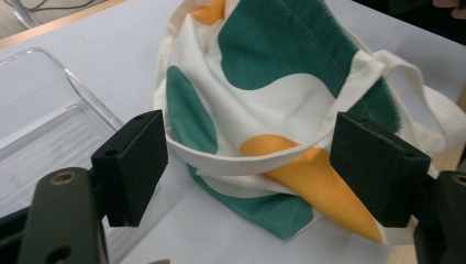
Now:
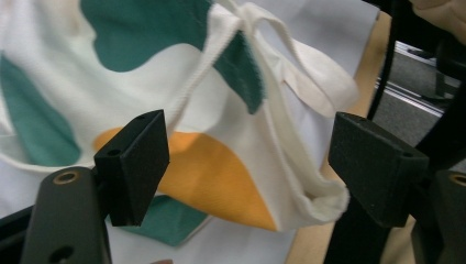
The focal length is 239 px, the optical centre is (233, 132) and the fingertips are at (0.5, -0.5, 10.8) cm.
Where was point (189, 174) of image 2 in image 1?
[317, 179]
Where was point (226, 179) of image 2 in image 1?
[343, 189]
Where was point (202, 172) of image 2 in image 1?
[326, 180]
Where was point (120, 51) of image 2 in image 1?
[245, 72]
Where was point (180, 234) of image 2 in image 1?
[291, 230]
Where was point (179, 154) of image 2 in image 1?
[308, 162]
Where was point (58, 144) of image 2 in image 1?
[202, 140]
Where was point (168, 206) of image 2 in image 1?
[285, 203]
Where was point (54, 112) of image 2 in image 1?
[207, 116]
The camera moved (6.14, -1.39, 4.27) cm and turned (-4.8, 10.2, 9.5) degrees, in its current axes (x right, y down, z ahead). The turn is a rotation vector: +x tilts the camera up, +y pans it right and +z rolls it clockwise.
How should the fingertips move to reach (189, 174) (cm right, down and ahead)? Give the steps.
Same point in image 1: (317, 179)
Lens distortion: small
Corrected for the turn = (317, 179) rotated by (4.8, -10.2, -9.5) degrees = (276, 147)
Parallax in x = 276 - 189 = 87 px
Pixels from centre = 276 - 233 = 43 px
Depth = (focal length * move right - pixels from centre * move ahead) / parallax = (239 * 6.14 - 43 * 4.27) / 87 = (1467.46 - 183.61) / 87 = 1283.85 / 87 = 14.8 cm
Right of the camera = (x - centre x) * depth / focal length = (189 - 233) * 14.8 / 239 = -2.7 cm
Down from the camera = (y - centre y) * depth / focal length = (174 - 132) * 14.8 / 239 = 2.6 cm
Offset = (right, down, depth) - fingertips = (-2.7, 2.6, 14.8) - (0.5, -0.5, 10.8) = (-3.2, 3.1, 4.0) cm
Between the fingers? no
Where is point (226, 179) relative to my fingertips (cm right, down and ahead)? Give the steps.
Same point in image 1: (343, 189)
Lens distortion: small
Corrected for the turn = (343, 189) rotated by (4.8, -10.2, -9.5) degrees = (300, 151)
Parallax in x = 300 - 226 = 74 px
Pixels from centre = 300 - 233 = 67 px
Depth = (focal length * move right - pixels from centre * move ahead) / parallax = (239 * 6.14 - 67 * 4.27) / 74 = (1467.46 - 286.09) / 74 = 1181.37 / 74 = 16.0 cm
Right of the camera = (x - centre x) * depth / focal length = (226 - 233) * 16.0 / 239 = -0.5 cm
Down from the camera = (y - centre y) * depth / focal length = (179 - 132) * 16.0 / 239 = 3.1 cm
Offset = (right, down, depth) - fingertips = (-0.5, 3.1, 16.0) - (0.5, -0.5, 10.8) = (-1.0, 3.6, 5.2) cm
Between the fingers? no
